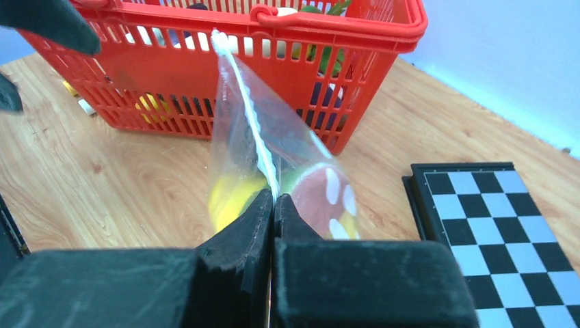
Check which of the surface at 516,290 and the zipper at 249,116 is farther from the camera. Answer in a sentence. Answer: That's the surface at 516,290.
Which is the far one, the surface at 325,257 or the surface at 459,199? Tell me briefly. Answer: Looks like the surface at 459,199.
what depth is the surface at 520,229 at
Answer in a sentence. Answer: The camera is 377 mm from the surface at 520,229.
